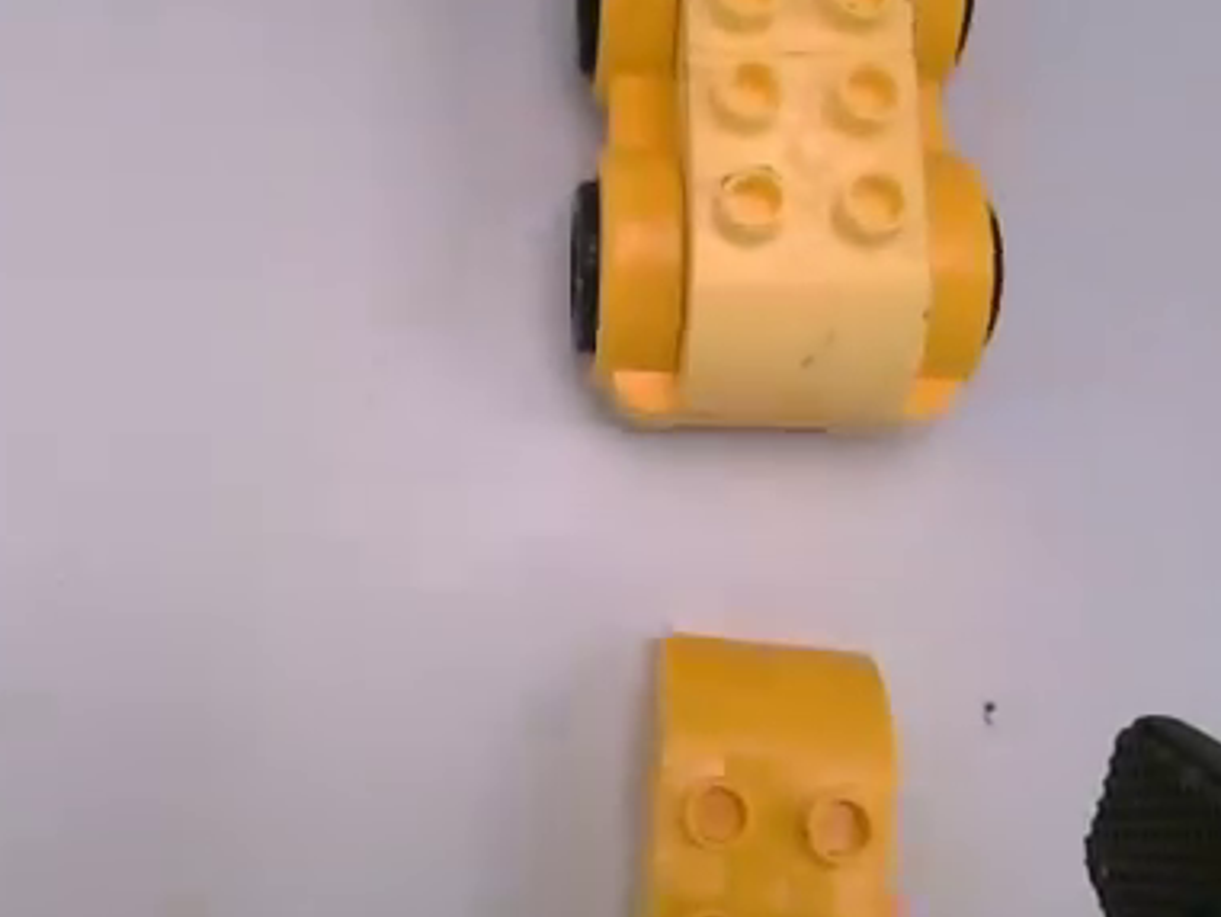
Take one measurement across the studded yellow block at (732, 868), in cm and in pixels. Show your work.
Actual span ≈ 3.2 cm
Opposite edges: (644, 862), (890, 880)
Span in pixels = sqrt((890 - 644)^2 + (880 - 862)^2) = 247 px
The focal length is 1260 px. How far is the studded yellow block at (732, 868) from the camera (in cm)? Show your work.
Distance = focal length * actual span / span in pixels = 1260 * 3.2 / 247 = 16.3 cm
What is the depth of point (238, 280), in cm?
20.9
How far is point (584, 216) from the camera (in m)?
0.187
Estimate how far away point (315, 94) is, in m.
0.217
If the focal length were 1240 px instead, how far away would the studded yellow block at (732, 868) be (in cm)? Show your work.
Distance = focal length * actual span / span in pixels = 1240 * 3.2 / 247 = 16.1 cm
